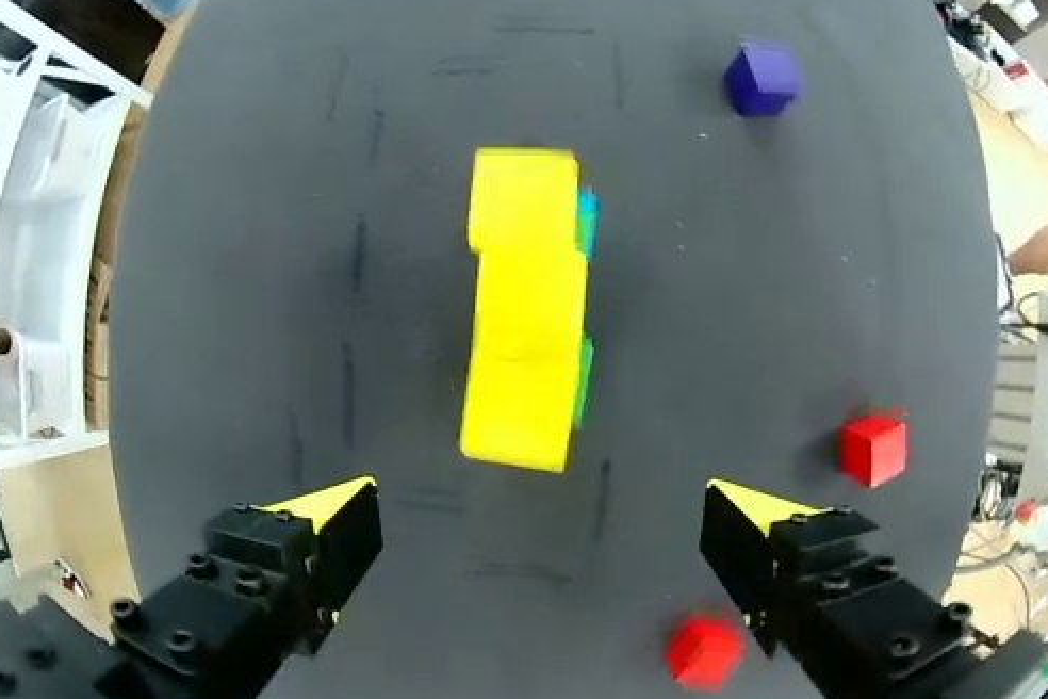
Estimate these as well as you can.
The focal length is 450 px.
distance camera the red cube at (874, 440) I'd estimate 18.4 cm.
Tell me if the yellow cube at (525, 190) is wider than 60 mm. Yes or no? No.
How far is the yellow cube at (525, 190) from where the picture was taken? I'd say 12.7 cm.
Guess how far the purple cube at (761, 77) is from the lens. Approximately 18.9 cm.
